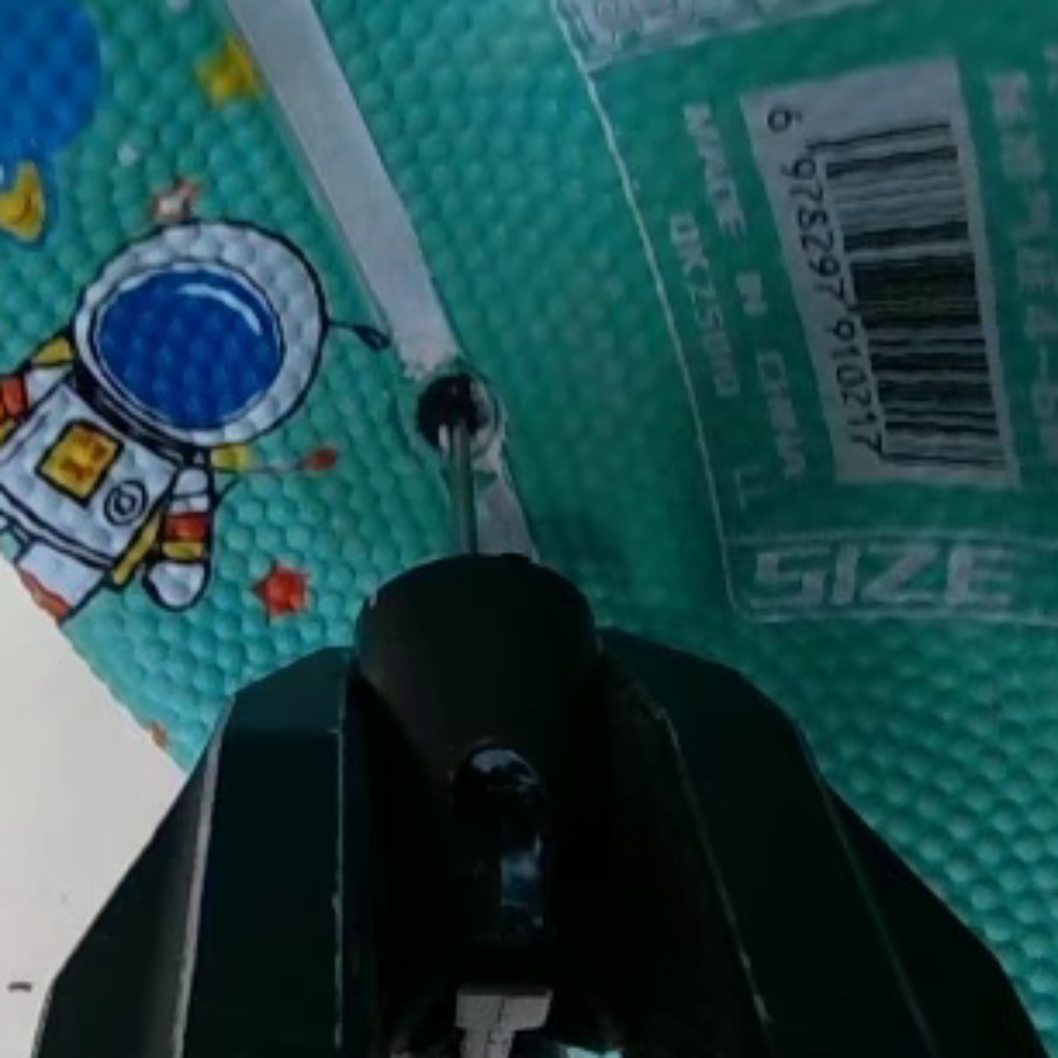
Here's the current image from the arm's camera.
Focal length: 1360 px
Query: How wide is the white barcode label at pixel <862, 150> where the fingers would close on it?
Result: The white barcode label at pixel <862, 150> measures 1.1 centimeters across.
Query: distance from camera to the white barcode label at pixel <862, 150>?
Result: The white barcode label at pixel <862, 150> appears at a camera distance of 8.2 centimeters.
